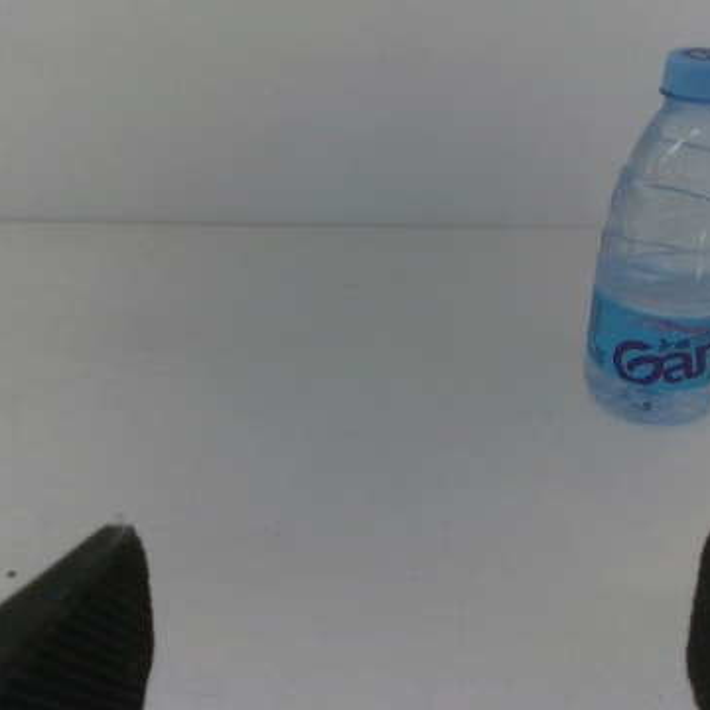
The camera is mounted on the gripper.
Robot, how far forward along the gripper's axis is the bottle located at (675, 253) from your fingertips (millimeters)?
281 mm along the approach axis.

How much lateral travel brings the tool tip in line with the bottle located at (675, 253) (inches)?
Close to 4.9 in to the right.

